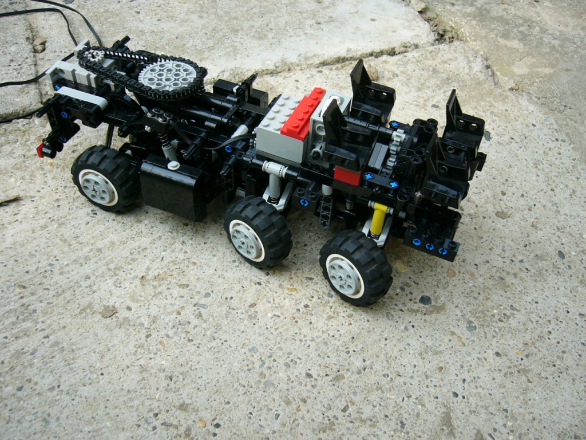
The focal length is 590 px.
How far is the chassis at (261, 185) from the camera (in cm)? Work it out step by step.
Edges: (47, 73), (463, 200)
Real size ~ 30.0 cm
Size in the image = sqrt((463 - 47)**2 + (200 - 73)**2) = 435 px
Depth = focal length * real size / size in the image = 590 * 30.0 / 435 = 40.7 cm
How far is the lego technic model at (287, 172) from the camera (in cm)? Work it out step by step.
Edges: (50, 85), (461, 217)
Real size ~ 29.8 cm
Size in the image = sqrt((461 - 50)**2 + (217 - 85)**2) = 432 px
Depth = focal length * real size / size in the image = 590 * 29.8 / 432 = 40.7 cm
